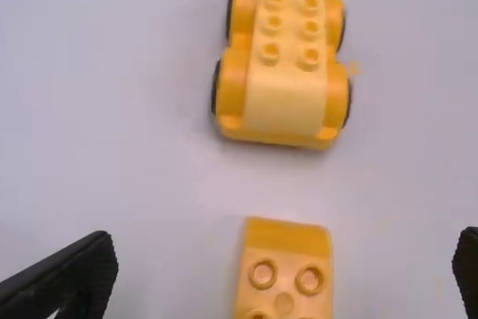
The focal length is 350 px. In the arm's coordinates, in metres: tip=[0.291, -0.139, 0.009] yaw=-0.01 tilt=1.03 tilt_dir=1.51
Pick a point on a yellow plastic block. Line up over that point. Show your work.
Yellow plastic block: at (286, 270)
Where the gripper would land: (279, 267)
Gap right in the image ≈ 0.003 m
Gap up in the image ≈ -0.001 m
Image right, in the arm's axes = (cos(yaw), sin(yaw)) = (cos(-0.01), sin(-0.01)) = (1.000, -0.010)
Image up, in the arm's axes = (-sin(yaw), cos(yaw)) = (0.010, 1.000)
Move = gap right × image right + gap up × image up = 0.003 × (1.000, -0.010) + (-0.001) × (0.010, 1.000) = (0.003, -0.001) m
New position = tip + move = (0.291, -0.139) + (0.003, -0.001) = (0.294, -0.140) m
Length of the move = √(0.003² + (-0.001)²) = 0.003 m
Already lined up (within 0.02 m)? 0.003 < 0.02, so yes
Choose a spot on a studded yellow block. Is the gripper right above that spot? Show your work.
Studded yellow block: at (282, 88)
Where the gripper would land: (279, 267)
Gap right in the image ≈ 0.000 m
Gap up in the image ≈ 0.065 m
Image right, in the arm's axes = (cos(yaw), sin(yaw)) = (cos(-0.01), sin(-0.01)) = (1.000, -0.010)
Image up, in the arm's axes = (-sin(yaw), cos(yaw)) = (0.010, 1.000)
Move = gap right × image right + gap up × image up = 0.000 × (1.000, -0.010) + 0.065 × (0.010, 1.000) = (0.001, 0.065) m
New position = tip + move = (0.291, -0.139) + (0.001, 0.065) = (0.292, -0.074) m
Length of the move = √(0.001² + 0.065²) = 0.065 m
Lined up (within 0.02 m)? 0.065 ≥ 0.02, so no
